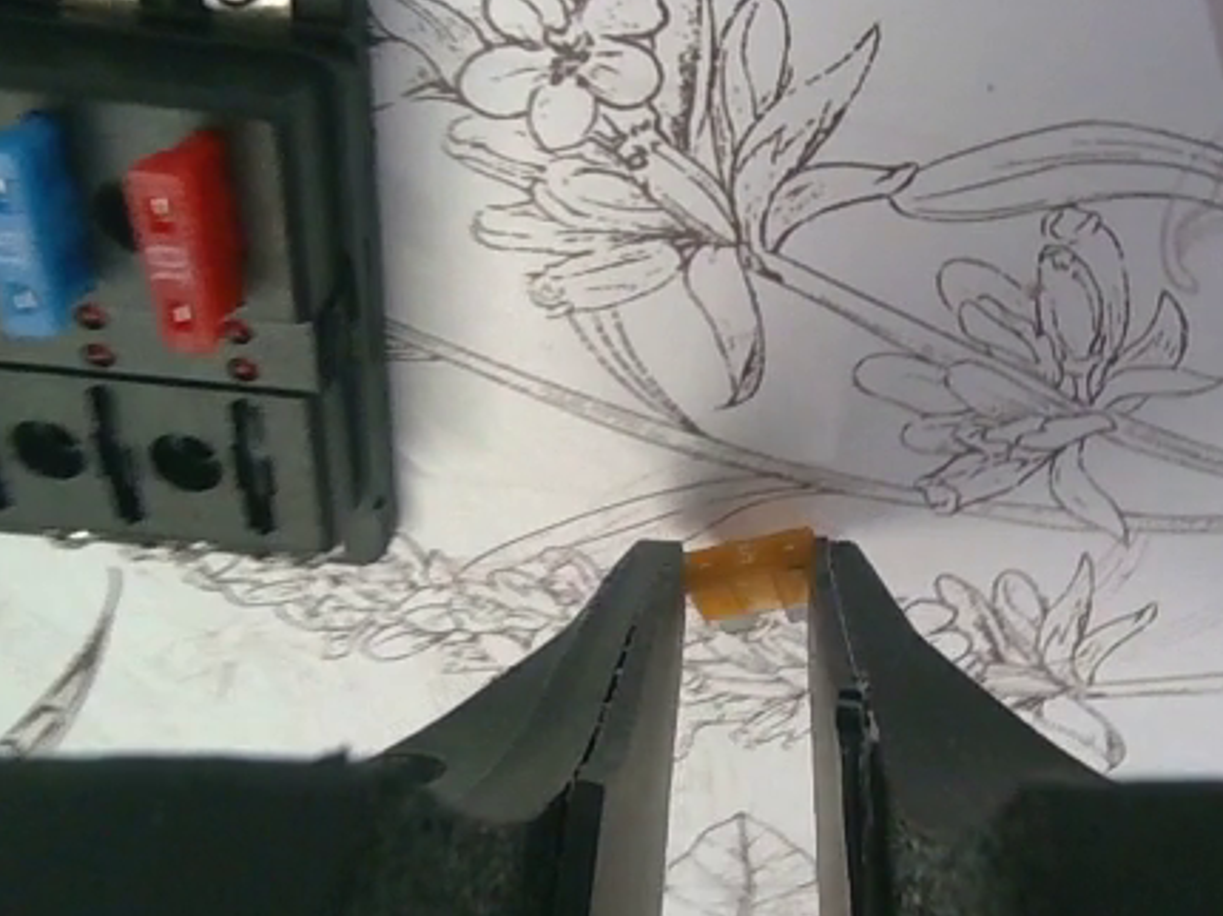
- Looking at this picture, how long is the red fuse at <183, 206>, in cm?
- 1.8 centimeters
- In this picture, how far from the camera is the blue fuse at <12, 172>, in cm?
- 9.6 centimeters
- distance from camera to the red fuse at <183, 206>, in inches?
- 3.9 inches
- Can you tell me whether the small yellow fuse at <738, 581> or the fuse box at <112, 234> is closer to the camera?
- the fuse box
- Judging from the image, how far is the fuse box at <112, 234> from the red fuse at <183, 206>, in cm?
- 1.6 centimeters
